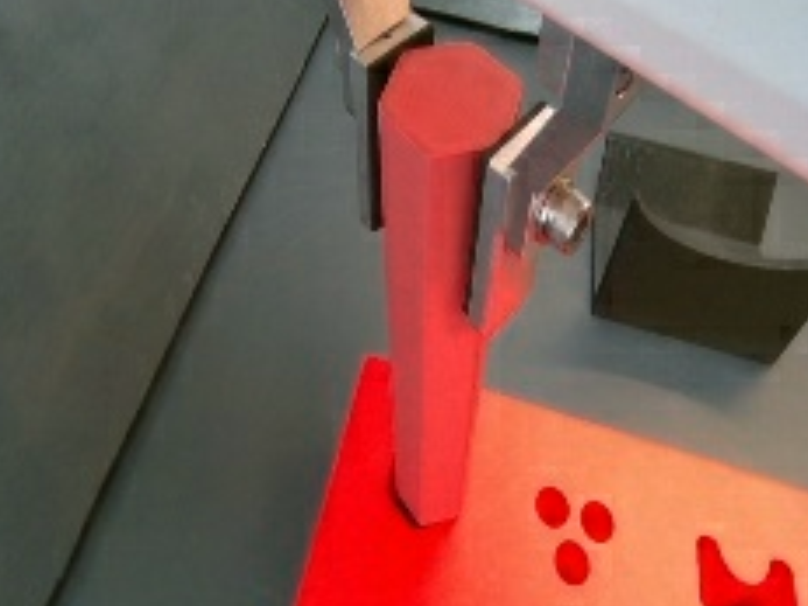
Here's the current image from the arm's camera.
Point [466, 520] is 2 inches above the table.
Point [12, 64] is 4 inches above the table.
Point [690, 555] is 2 inches above the table.
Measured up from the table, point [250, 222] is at 0 inches.
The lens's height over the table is 11 inches.
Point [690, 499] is 2 inches above the table.
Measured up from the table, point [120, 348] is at 1 inch.
